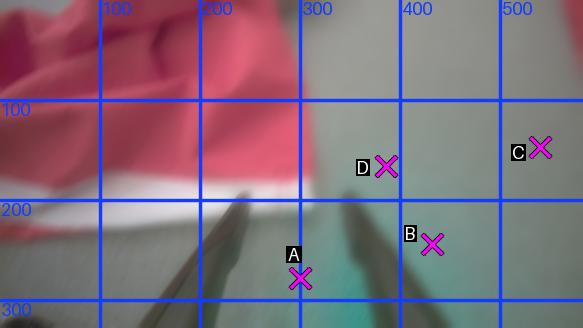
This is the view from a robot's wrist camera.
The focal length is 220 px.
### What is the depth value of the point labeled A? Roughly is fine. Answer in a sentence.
In this image, the depth of the point labeled A is roughly 0.11 m.

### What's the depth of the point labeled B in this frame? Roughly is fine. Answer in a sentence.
The point labeled B is at a depth of 0.11 m.

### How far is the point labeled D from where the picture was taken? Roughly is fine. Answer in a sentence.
The z-distance from the camera to the point labeled D is 0.12 m.

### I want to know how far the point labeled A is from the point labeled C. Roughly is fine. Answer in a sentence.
The estimated distance from the point labeled C to the point labeled A is 0.15 m.

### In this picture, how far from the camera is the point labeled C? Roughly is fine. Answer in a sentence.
Along the camera's viewing axis, the point labeled C is 0.12 m out.

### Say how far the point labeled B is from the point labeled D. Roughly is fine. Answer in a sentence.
The 3D distance between the point labeled B and the point labeled D comes to 0.05 m.

